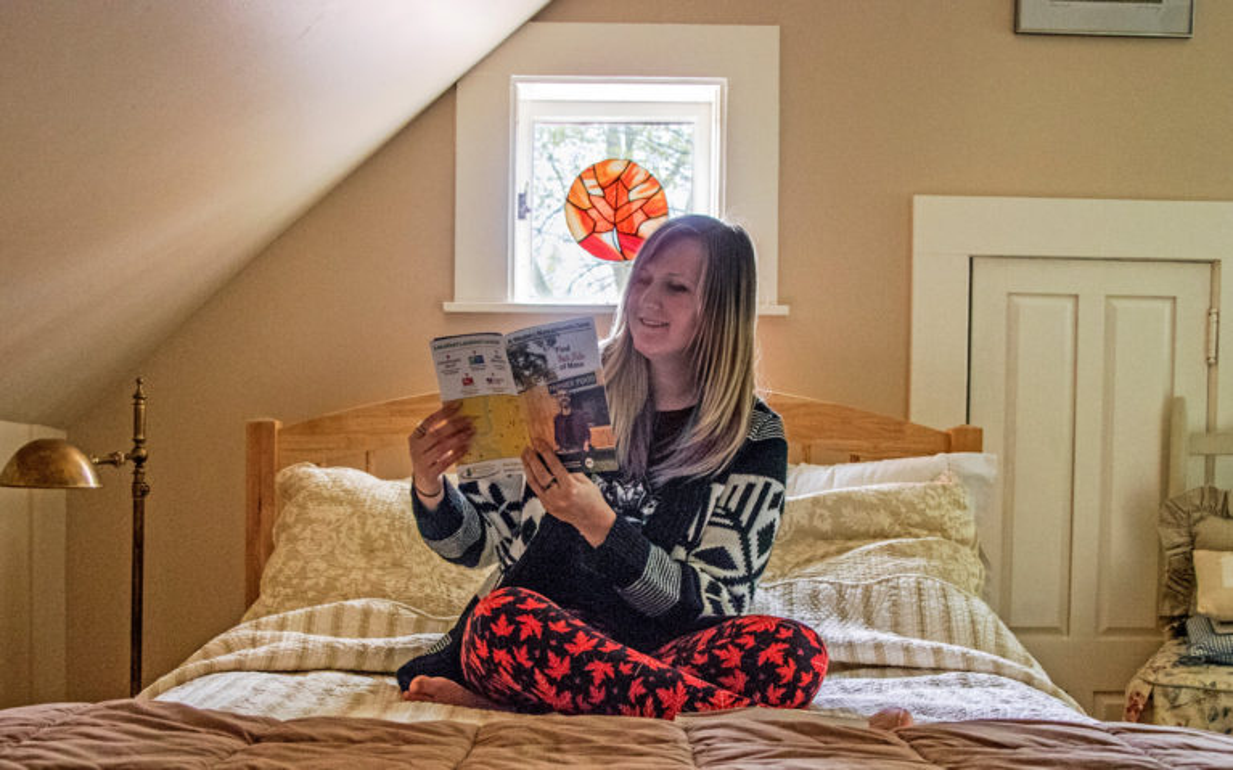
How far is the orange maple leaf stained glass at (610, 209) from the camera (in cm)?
285.9
